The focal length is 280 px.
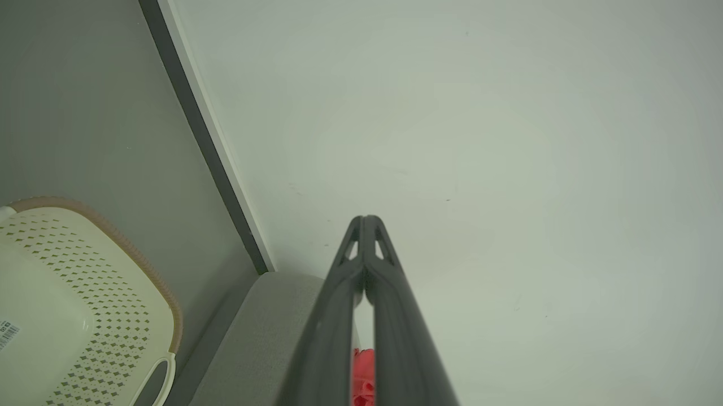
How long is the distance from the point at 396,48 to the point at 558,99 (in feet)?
0.71

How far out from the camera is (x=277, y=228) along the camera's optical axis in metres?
0.59

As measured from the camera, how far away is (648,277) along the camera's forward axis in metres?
0.46

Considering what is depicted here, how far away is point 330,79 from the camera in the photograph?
0.40 m

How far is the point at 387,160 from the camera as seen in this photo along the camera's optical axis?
437 millimetres

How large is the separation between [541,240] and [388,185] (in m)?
0.27

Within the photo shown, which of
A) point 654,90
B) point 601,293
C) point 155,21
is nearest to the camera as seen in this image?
point 654,90

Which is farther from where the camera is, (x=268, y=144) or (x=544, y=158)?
(x=268, y=144)

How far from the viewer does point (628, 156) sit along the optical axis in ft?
1.18

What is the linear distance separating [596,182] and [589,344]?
38.3cm

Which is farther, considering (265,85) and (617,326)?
(617,326)

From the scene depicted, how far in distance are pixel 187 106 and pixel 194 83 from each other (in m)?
0.04

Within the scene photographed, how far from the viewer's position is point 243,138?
0.49m

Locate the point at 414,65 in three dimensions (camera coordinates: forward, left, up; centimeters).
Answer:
(36.0, -7.0, 19.8)

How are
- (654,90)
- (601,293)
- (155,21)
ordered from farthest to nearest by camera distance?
(601,293) → (155,21) → (654,90)

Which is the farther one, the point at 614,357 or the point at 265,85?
the point at 614,357

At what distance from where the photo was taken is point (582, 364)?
0.58 metres

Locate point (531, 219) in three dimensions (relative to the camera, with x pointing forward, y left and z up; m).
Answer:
(0.429, -0.269, -0.008)

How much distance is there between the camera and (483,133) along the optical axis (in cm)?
38.0

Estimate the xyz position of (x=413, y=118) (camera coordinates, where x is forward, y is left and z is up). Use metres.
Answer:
(0.393, -0.074, 0.138)

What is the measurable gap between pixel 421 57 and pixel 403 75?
0.03 meters

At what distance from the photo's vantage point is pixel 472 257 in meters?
0.50

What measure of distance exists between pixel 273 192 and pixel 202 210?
5.63 inches
